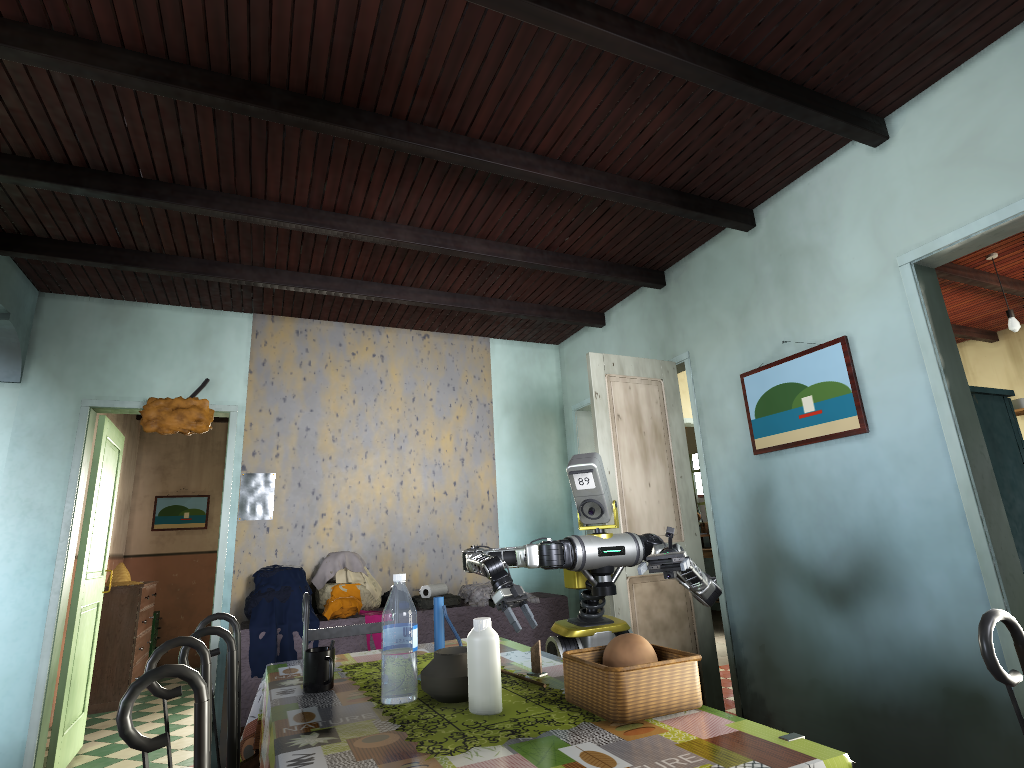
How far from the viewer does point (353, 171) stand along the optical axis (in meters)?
2.457

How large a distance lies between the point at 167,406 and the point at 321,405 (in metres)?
0.911

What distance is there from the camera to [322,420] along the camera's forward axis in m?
3.830

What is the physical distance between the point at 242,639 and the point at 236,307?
81.88 inches

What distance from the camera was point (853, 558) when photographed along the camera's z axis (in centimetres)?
232.6

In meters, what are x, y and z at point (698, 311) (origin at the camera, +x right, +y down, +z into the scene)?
(1.100, -0.427, 3.263)

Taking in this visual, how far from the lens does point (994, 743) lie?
1.850 metres

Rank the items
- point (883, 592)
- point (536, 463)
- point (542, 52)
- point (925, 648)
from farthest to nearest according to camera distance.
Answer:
1. point (536, 463)
2. point (883, 592)
3. point (925, 648)
4. point (542, 52)

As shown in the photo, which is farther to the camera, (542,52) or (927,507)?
(927,507)

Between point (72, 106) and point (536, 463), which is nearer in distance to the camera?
point (72, 106)

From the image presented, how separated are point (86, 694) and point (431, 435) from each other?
9.012ft

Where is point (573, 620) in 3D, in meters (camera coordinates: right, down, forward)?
(0.236, 0.908, 2.124)

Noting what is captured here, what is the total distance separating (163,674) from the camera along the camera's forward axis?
0.834 metres

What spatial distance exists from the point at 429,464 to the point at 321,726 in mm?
2826

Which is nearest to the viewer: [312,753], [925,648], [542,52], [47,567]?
[312,753]

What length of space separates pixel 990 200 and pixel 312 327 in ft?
12.236

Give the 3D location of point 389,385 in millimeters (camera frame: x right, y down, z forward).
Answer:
(-906, 11, 4092)

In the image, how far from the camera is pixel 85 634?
344.2cm

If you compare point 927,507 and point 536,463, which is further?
point 536,463

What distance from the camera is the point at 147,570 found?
605.7 centimetres

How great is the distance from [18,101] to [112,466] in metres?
2.609

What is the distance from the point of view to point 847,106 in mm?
2219

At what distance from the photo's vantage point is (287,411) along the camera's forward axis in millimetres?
3753
